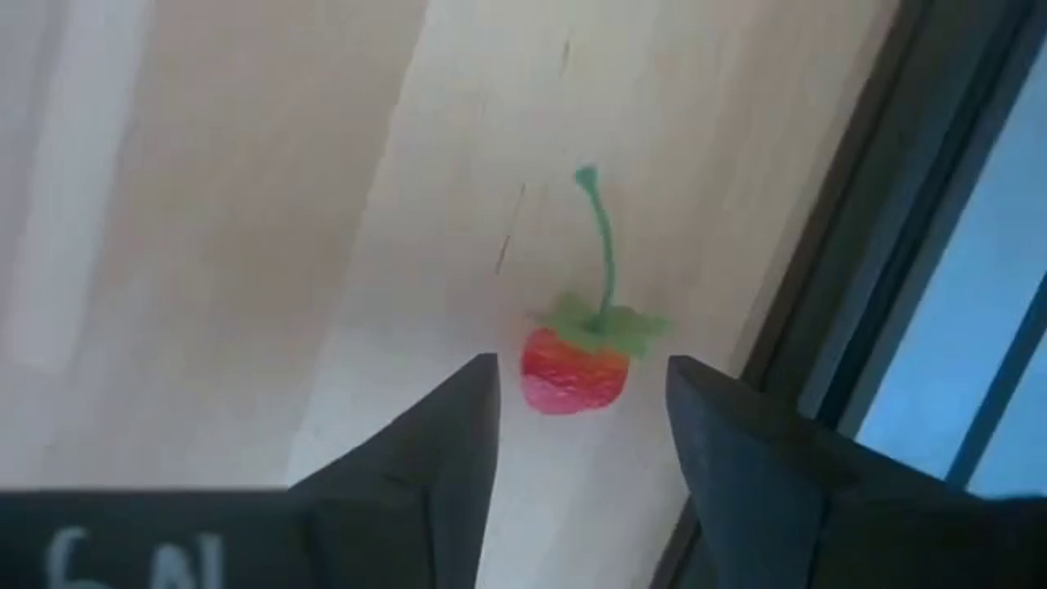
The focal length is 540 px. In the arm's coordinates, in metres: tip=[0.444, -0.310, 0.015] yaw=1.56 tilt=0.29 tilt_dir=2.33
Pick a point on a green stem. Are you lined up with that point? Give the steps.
Green stem: pixel (607, 256)
Going straight down, the gripper lands at: (556, 365)
Error right in the picture ≈ 0.014 m
Error up in the picture ≈ 0.024 m
Picture right, in the arm's axes = (cos(yaw), sin(yaw)) = (cos(1.56), sin(1.56)) = (0.011, 1.000)
Picture up, in the arm's axes = (-sin(yaw), cos(yaw)) = (-1.000, 0.011)
Move = error right × picture right + error up × picture up = 0.014 × (0.011, 1.000) + 0.024 × (-1.000, 0.011) = (-0.024, 0.014) m
New position = tip + move = (0.444, -0.310) + (-0.024, 0.014) = (0.420, -0.296) m
Length of the move = √((-0.024)² + 0.014²) = 0.028 m
Lined up (within 0.02 m)? 0.028 ≥ 0.02, so no
